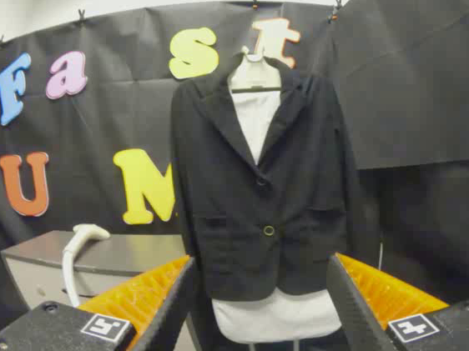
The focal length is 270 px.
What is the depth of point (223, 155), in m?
0.571
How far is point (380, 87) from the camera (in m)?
0.752
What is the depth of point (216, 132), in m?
0.579
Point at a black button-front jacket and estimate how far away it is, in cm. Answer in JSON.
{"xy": [269, 214], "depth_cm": 55.4}
